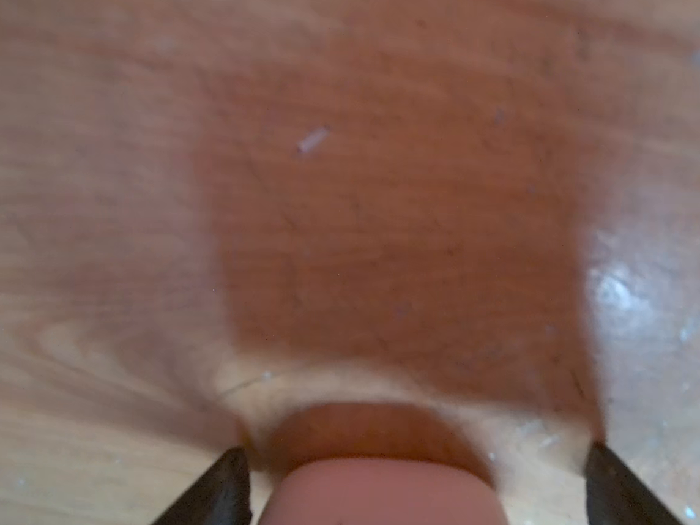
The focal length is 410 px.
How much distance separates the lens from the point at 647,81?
0.162 ft

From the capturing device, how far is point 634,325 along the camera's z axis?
7.0 cm

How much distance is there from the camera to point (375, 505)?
8.5cm

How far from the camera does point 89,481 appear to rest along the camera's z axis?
117mm

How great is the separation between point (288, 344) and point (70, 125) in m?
0.048

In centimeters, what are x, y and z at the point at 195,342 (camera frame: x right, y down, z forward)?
(-2.9, 1.4, 8.8)

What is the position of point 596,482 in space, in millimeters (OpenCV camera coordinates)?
(53, 44, 84)

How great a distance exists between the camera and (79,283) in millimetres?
84

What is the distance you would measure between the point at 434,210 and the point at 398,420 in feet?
0.157

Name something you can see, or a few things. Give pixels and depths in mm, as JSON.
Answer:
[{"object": "pink case", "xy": [380, 515], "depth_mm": 83}]

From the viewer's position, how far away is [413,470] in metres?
0.092

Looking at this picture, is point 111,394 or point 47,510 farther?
point 47,510

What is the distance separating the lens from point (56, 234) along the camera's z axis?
3.10 inches

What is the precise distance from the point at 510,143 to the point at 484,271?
0.071 feet

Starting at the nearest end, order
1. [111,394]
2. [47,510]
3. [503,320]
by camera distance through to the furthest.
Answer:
[503,320] → [111,394] → [47,510]

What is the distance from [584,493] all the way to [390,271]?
0.076m

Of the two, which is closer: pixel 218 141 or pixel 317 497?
pixel 218 141

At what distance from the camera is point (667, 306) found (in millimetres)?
66
